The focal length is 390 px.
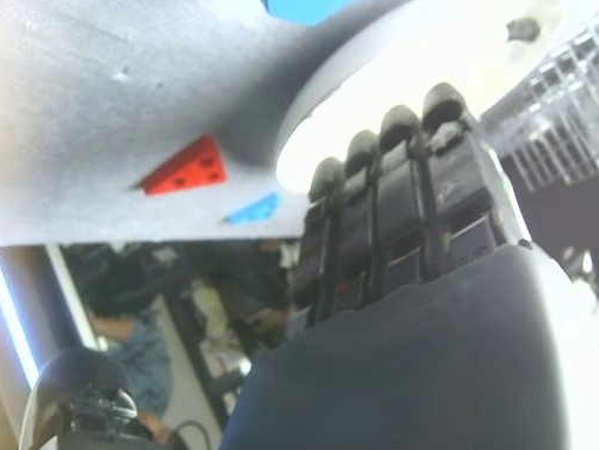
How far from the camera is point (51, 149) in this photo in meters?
0.17

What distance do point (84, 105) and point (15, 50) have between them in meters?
0.03

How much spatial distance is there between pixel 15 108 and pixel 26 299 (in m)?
0.42

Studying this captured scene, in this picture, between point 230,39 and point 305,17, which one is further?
point 230,39

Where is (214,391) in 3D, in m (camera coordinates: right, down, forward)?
(-0.480, 0.952, 2.231)

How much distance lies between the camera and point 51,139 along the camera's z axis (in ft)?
0.55

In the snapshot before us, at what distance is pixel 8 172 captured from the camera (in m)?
0.18

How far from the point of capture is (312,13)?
0.11 metres

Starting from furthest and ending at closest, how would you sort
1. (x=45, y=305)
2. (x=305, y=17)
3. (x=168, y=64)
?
(x=45, y=305), (x=168, y=64), (x=305, y=17)

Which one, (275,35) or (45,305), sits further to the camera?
(45,305)

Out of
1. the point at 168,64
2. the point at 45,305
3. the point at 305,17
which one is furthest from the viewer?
the point at 45,305

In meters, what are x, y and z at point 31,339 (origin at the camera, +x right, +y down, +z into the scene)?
(-0.300, 0.130, 0.460)

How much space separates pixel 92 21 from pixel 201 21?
0.04 m

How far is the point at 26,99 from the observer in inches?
5.69

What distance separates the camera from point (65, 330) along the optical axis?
50.0 cm

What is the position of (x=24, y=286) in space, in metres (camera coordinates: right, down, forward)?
(-0.323, 0.074, 0.487)

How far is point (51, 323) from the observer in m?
0.49

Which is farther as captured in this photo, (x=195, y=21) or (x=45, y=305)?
(x=45, y=305)

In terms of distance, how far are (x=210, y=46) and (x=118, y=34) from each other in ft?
0.11

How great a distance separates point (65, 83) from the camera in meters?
0.14

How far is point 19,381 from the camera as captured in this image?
42.6 centimetres

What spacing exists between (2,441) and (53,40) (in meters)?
0.43

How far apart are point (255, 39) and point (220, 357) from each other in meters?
2.29
